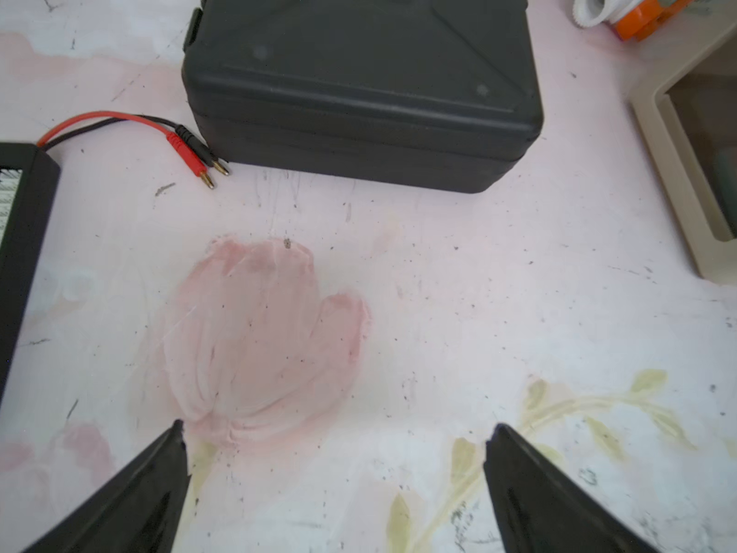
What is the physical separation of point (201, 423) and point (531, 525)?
0.464 ft

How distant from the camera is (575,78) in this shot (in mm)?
278

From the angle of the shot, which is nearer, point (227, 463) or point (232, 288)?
point (227, 463)

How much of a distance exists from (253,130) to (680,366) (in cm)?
28.8

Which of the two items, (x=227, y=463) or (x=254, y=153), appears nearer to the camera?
(x=227, y=463)

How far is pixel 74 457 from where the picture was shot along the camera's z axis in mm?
135

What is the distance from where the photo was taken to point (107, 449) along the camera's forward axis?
13.8 cm

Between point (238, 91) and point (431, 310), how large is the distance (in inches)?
5.91

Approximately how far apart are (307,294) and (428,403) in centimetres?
8.8

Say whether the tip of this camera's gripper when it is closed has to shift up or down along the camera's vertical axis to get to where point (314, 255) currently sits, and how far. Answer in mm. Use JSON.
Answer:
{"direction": "up", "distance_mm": 60}

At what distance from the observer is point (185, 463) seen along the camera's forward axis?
0.091 metres

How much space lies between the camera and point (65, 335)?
0.147m

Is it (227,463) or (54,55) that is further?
(54,55)

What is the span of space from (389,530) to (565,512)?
11.5 cm

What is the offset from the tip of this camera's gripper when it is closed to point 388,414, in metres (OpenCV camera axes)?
(0.019, 0.021, 0.074)

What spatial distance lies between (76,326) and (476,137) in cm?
22.9

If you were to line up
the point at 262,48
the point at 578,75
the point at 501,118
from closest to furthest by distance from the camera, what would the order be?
the point at 262,48 < the point at 501,118 < the point at 578,75

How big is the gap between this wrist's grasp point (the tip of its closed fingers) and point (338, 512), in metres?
0.082

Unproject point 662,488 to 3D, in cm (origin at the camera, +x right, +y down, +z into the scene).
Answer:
(15.9, 10.8, 18.9)

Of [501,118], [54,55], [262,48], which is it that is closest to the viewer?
[262,48]

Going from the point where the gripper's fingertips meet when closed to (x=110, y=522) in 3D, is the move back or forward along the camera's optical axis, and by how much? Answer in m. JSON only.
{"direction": "back", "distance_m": 0.035}

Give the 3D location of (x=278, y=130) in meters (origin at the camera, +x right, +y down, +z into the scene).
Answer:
(-0.048, -0.072, 0.158)

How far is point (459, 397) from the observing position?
18.1 cm

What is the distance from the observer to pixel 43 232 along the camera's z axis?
0.511ft

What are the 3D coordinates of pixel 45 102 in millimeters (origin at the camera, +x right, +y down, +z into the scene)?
(-209, -106, 178)

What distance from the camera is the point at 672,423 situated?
202 mm

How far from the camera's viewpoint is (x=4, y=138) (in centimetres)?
16.6
